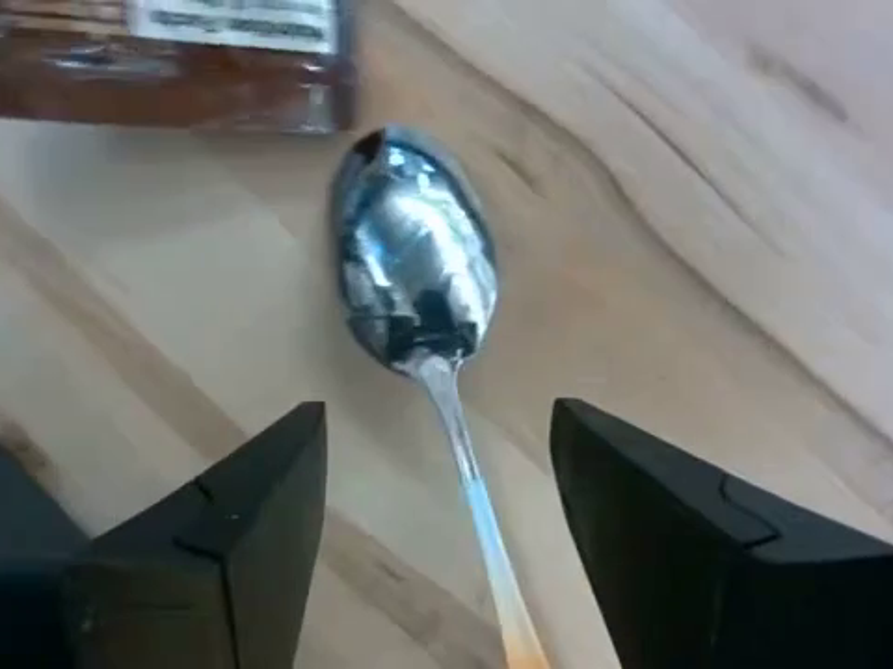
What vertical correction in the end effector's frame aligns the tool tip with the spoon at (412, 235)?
3.0 centimetres up.
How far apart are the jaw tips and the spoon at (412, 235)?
4.3 centimetres.
